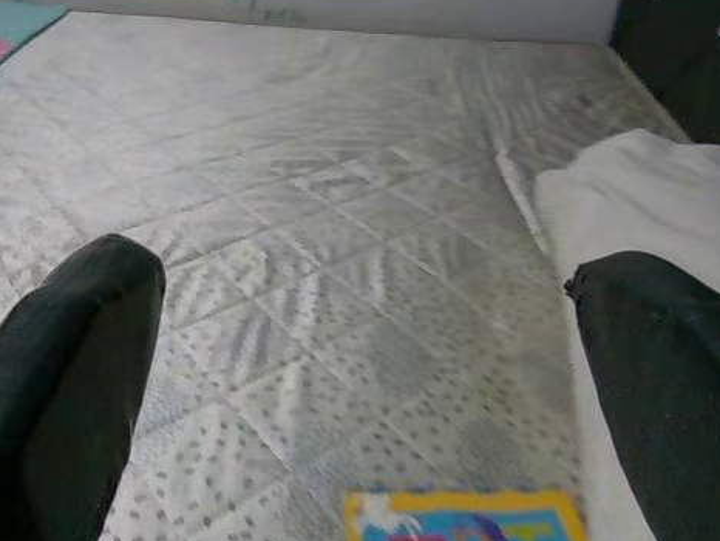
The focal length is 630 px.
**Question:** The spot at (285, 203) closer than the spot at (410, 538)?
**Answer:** no

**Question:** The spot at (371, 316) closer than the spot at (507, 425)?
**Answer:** no

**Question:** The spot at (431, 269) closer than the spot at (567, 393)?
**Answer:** no

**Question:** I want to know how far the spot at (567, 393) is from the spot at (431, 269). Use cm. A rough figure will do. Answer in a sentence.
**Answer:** They're about 21 cm apart.

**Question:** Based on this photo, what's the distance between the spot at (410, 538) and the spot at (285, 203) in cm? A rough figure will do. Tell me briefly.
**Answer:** 48 cm or so.

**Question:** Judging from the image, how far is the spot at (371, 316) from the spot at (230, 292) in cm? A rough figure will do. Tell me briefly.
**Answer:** Around 16 cm, point to point.

